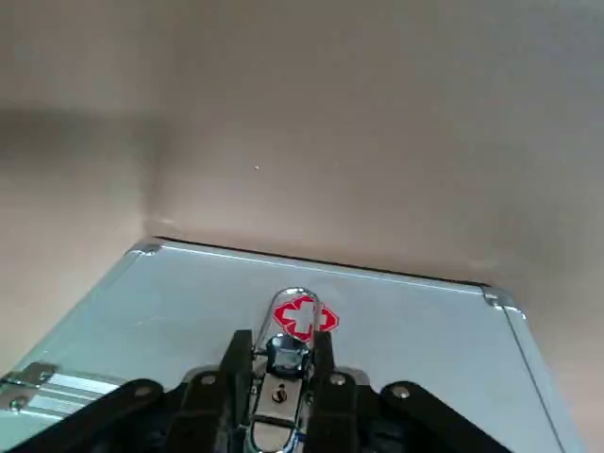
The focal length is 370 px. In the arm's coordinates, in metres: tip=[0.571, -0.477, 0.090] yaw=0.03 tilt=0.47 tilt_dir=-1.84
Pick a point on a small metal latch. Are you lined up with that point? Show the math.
Small metal latch: at (275, 392)
Where the gripper would land: (284, 350)
Offset right in the image ≈ 0.000 m
Offset up in the image ≈ -0.003 m
Image right, in the arm's axes = (cos(yaw), sin(yaw)) = (cos(0.03), sin(0.03)) = (1.000, 0.030)
Image up, in the arm's axes = (-sin(yaw), cos(yaw)) = (-0.030, 1.000)
Move = offset right * image right + offset up * image up = 0.000 * (1.000, 0.030) + (-0.003) * (-0.030, 1.000) = (0.000, -0.003) m
Target = tip + move = (0.571, -0.477) + (0.000, -0.003) = (0.571, -0.480) m
Distance to move = sqrt(0.000^2 + (-0.003)^2) = 0.003 m
Lined up (within 0.02 m)? 0.003 < 0.02, so yes
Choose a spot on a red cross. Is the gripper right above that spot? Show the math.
Red cross: at (305, 314)
Where the gripper would land: (284, 350)
Offset right in the image ≈ 0.004 m
Offset up in the image ≈ -0.013 m (measured in the arm's xy plane; from this camera angle, the point appears above the landing spot)
Image right, in the arm's axes = (cos(yaw), sin(yaw)) = (cos(0.03), sin(0.03)) = (1.000, 0.030)
Image up, in the arm's axes = (-sin(yaw), cos(yaw)) = (-0.030, 1.000)
Move = offset right * image right + offset up * image up = 0.004 * (1.000, 0.030) + (-0.013) * (-0.030, 1.000) = (0.004, -0.013) m
Target = tip + move = (0.571, -0.477) + (0.004, -0.013) = (0.575, -0.490) m
Distance to move = sqrt(0.004^2 + (-0.013)^2) = 0.014 m
Lined up (within 0.02 m)? 0.014 < 0.02, so yes
